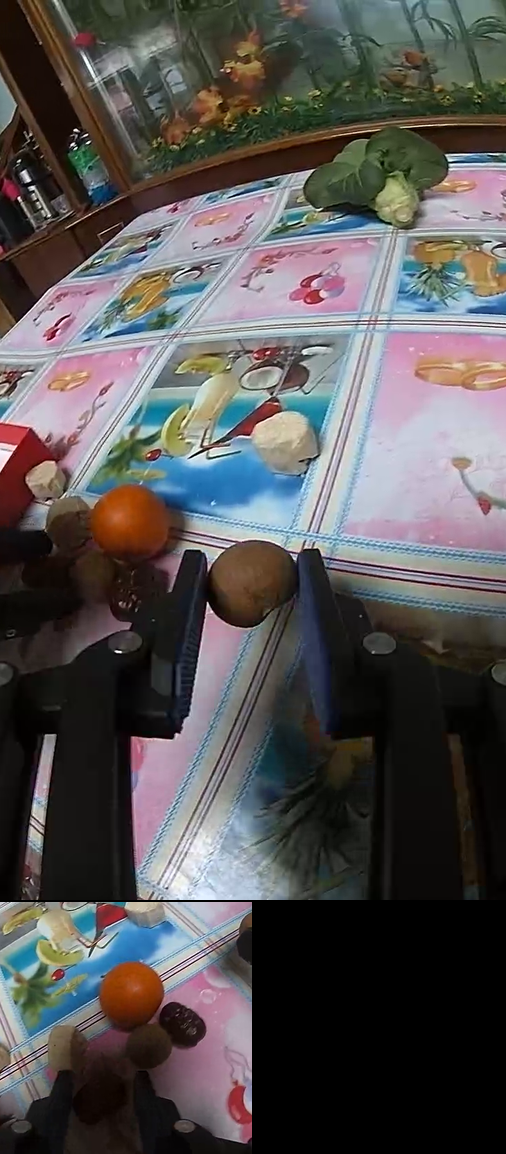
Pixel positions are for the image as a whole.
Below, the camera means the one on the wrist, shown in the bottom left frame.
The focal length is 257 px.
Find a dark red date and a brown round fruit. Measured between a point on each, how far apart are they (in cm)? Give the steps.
Dark red date: pixel (99, 1098), depth ≈ 12.2 cm
Brown round fruit: pixel (148, 1045), depth ≈ 11.8 cm
Gap in the image plane ≈ 3.6 cm
Depth gap = 12.2 − 11.8 = 0.4 cm
Distance = √(gap in the image plane² + depth gap²) = √(3.6² + 0.4²) = 3.6 cm
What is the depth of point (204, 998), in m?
0.144
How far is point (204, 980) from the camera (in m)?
0.149
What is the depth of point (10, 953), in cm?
18.4
